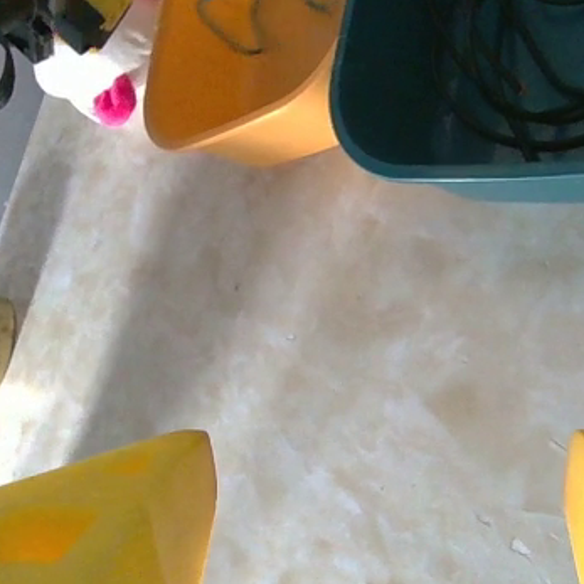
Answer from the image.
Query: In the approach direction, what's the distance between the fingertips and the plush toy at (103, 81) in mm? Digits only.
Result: 388
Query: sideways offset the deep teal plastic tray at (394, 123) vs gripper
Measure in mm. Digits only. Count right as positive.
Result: 4
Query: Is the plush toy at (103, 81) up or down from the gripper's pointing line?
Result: down
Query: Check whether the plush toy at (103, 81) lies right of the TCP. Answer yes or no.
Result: no
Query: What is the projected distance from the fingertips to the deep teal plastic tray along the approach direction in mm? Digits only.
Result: 212
